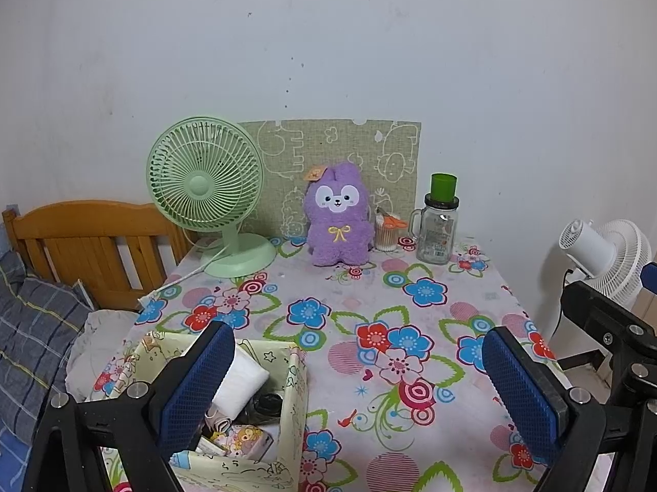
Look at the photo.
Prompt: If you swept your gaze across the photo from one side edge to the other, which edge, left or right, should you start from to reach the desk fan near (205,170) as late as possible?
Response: right

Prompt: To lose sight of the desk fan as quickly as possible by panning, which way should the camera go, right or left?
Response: right

